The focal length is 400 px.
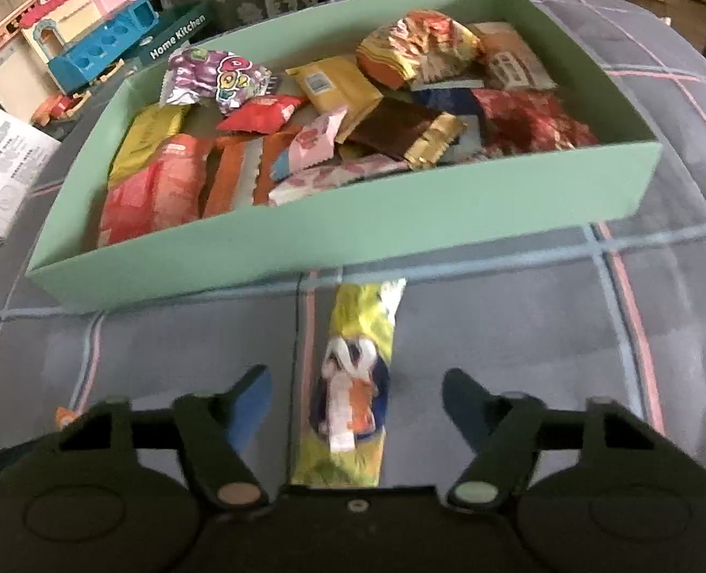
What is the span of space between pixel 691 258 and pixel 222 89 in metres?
0.340

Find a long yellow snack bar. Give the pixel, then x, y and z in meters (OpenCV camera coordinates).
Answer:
(352, 385), at (0.000, 0.041, 0.164)

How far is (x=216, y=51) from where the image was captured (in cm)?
29.1

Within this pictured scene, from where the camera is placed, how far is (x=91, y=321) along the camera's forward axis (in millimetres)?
241

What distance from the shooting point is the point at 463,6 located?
0.935 feet

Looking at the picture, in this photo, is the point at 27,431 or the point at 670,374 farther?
the point at 27,431

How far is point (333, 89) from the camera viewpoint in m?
0.276

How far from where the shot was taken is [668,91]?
0.230m

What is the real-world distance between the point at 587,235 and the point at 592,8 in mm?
361

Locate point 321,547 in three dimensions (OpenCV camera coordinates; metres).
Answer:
(-0.004, 0.035, 0.046)

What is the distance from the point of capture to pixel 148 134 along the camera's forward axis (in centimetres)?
30.4

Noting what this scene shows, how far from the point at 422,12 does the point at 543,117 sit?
14.8 centimetres

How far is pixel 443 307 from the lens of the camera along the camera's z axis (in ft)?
0.632

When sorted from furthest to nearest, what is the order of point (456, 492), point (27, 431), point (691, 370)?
point (27, 431) → point (691, 370) → point (456, 492)

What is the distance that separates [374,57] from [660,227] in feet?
0.758

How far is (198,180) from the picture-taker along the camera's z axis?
0.851 feet

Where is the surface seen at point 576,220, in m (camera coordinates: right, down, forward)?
(0.120, -0.035, 0.191)

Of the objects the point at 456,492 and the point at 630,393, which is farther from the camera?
the point at 630,393
